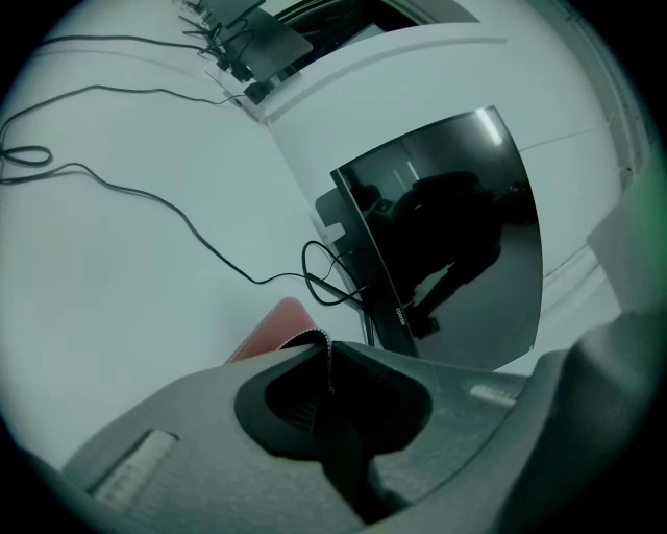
Distance of the surface at (x=469, y=345) from camera < 8 inches?

No

the depth at the surface at (x=297, y=122) (inches)? Say it as you would aloud.

Sixteen inches

Depth comparison between the surface at (x=453, y=309) and the surface at (x=356, y=151): which is farther?

The surface at (x=356, y=151)

